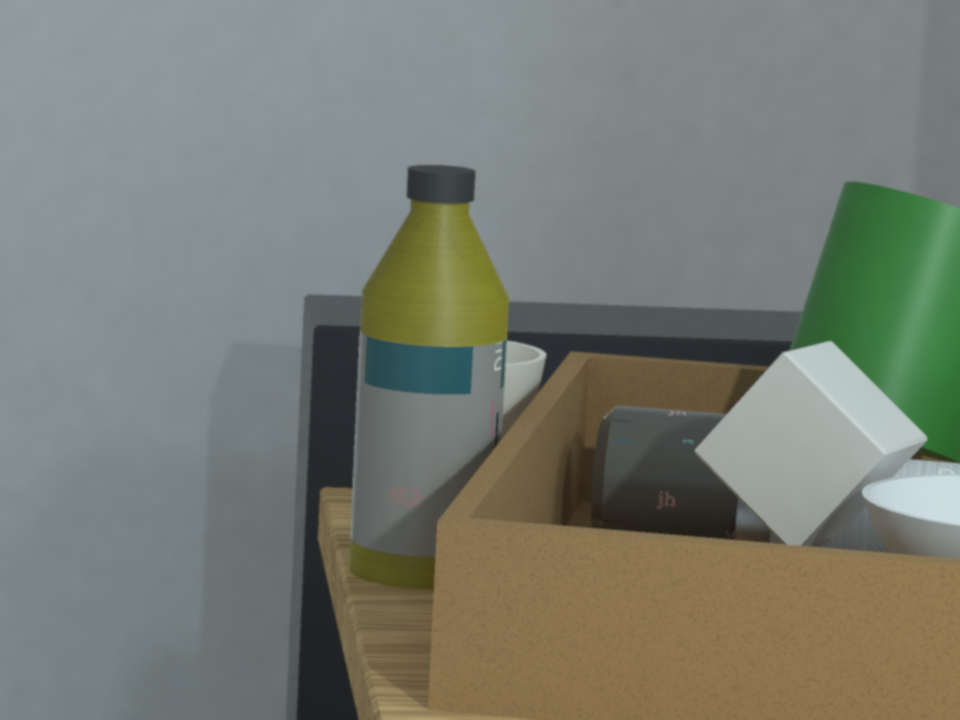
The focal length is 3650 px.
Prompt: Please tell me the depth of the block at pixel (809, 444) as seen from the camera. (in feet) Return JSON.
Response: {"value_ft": 5.0}

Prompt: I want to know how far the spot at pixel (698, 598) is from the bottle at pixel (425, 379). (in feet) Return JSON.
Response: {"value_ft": 0.8}

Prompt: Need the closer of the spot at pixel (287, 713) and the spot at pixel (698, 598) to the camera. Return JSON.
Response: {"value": "spot at pixel (698, 598)"}

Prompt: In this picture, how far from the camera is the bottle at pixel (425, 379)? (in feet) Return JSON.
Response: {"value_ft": 5.2}

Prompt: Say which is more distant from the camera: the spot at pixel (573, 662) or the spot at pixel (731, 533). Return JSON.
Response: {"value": "spot at pixel (731, 533)"}

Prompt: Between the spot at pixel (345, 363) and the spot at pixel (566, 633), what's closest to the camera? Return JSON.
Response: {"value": "spot at pixel (566, 633)"}

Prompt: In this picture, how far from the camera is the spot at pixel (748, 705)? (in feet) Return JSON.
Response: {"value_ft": 4.6}

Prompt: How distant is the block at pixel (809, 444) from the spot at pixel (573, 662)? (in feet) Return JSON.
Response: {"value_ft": 0.6}

